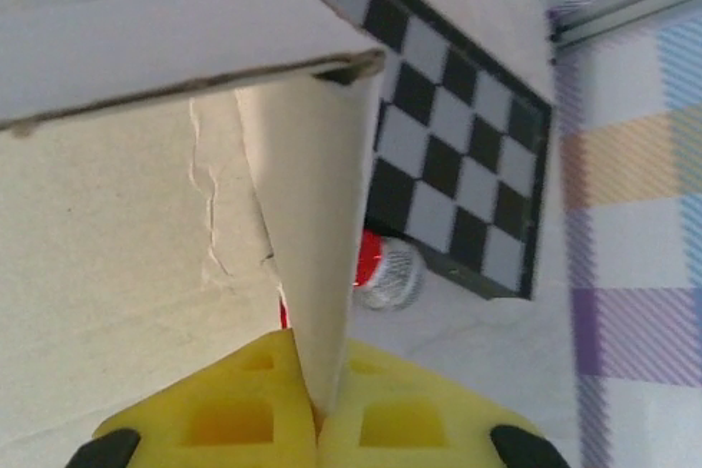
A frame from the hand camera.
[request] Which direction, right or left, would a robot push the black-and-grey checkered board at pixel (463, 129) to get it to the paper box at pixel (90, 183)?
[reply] Left
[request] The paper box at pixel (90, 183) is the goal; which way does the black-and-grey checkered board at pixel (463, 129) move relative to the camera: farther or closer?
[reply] Closer
